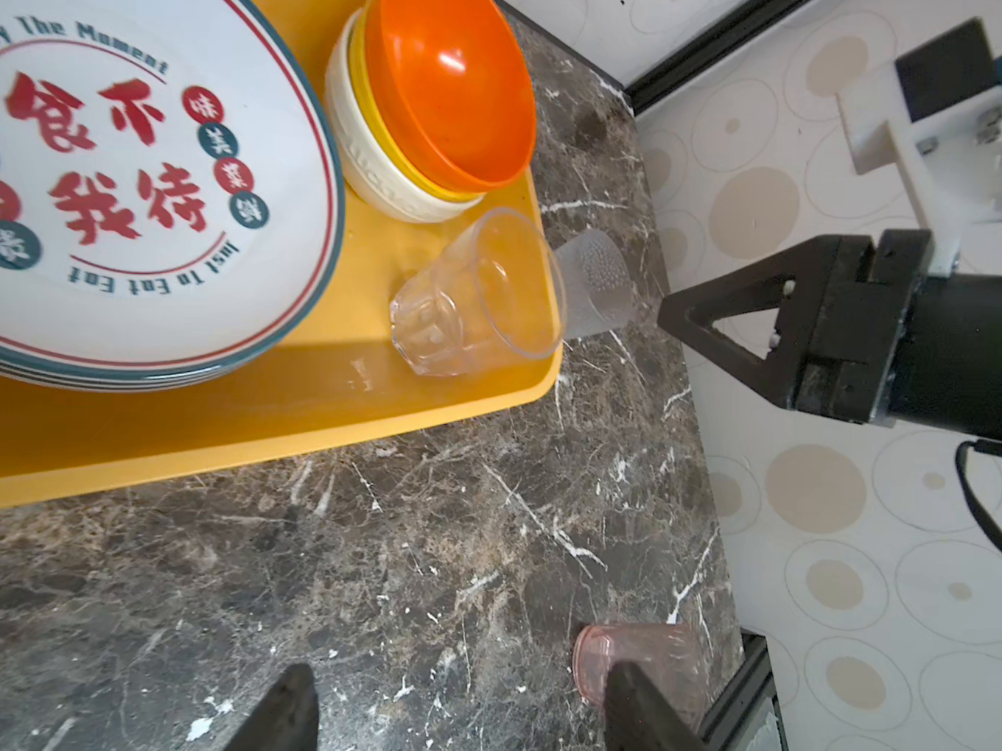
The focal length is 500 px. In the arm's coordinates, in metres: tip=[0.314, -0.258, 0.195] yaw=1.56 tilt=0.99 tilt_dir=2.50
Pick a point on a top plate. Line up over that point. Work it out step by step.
Top plate: at (51, 163)
Going straight down, the gripper lands at: (184, 618)
Gap right in the picture: about -0.079 m
Gap up in the picture: about 0.165 m
Picture right, in the arm's axes = (cos(yaw), sin(yaw)) = (cos(1.56), sin(1.56)) = (0.011, 1.000)
Picture up, in the arm's axes = (-sin(yaw), cos(yaw)) = (-1.000, 0.011)
Move = gap right * picture right + gap up * picture up = -0.079 * (0.011, 1.000) + 0.165 * (-1.000, 0.011) = (-0.166, -0.077) m
Target = tip + move = (0.314, -0.258) + (-0.166, -0.077) = (0.148, -0.335) m
Length of the move = sqrt((-0.166)^2 + (-0.077)^2) = 0.183 m
Lined up before moving (within 0.02 m)? 0.183 >= 0.02, so no
